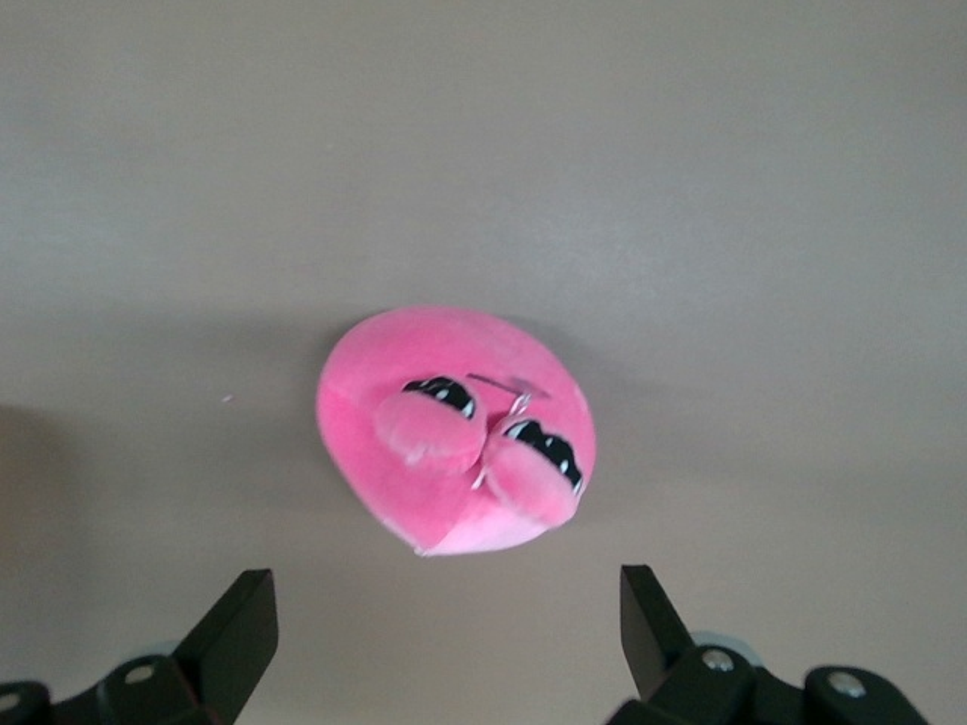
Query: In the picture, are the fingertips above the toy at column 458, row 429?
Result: No.
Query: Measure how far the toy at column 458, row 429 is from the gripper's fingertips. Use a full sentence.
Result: Distance from the claw tips to the toy at column 458, row 429 is estimated at 119mm.
